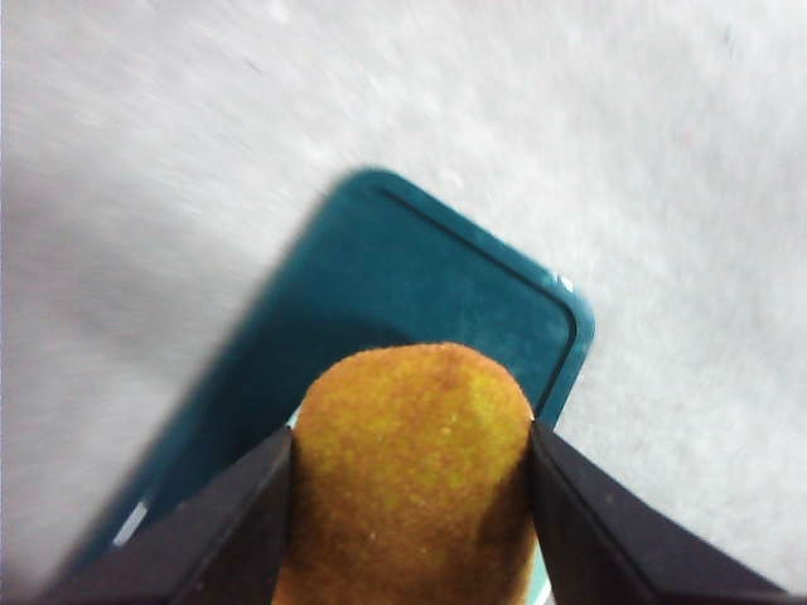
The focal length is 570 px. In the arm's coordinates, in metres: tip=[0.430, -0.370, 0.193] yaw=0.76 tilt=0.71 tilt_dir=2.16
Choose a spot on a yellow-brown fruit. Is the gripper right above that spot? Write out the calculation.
Yellow-brown fruit: pixel (411, 468)
Where the gripper would land: (417, 440)
Gap right in the picture ≈ -0.004 m
Gap up in the picture ≈ -0.007 m
Picture right, in the arm's axes = (cos(yaw), sin(yaw)) = (cos(0.76), sin(0.76)) = (0.725, 0.689)
Picture up, in the arm's axes = (-sin(yaw), cos(yaw)) = (-0.689, 0.725)
Move = gap right · picture right + gap up · picture up = -0.004 · (0.725, 0.689) + (-0.007) · (-0.689, 0.725) = (0.002, -0.008) m
Goal = tip + move = (0.430, -0.370) + (0.002, -0.008) = (0.432, -0.378) m
Length of the move = √(0.002² + (-0.008)²) = 0.008 m
Lined up (within 0.02 m)? 0.008 < 0.02, so yes
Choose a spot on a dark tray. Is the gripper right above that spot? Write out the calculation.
Dark tray: pixel (416, 277)
Where the gripper would land: (417, 440)
Gap right in the picture ≈ 0.025 m
Gap up in the picture ≈ 0.103 m
Picture right, in the arm's axes = (cos(yaw), sin(yaw)) = (cos(0.76), sin(0.76)) = (0.725, 0.689)
Picture up, in the arm's axes = (-sin(yaw), cos(yaw)) = (-0.689, 0.725)
Move = gap right · picture right + gap up · picture up = 0.025 · (0.725, 0.689) + 0.103 · (-0.689, 0.725) = (-0.053, 0.092) m
Goal = tip + move = (0.430, -0.370) + (-0.053, 0.092) = (0.377, -0.278) m
Length of the move = √((-0.053)² + 0.092²) = 0.106 m
Lined up (within 0.02 m)? 0.106 ≥ 0.02, so no
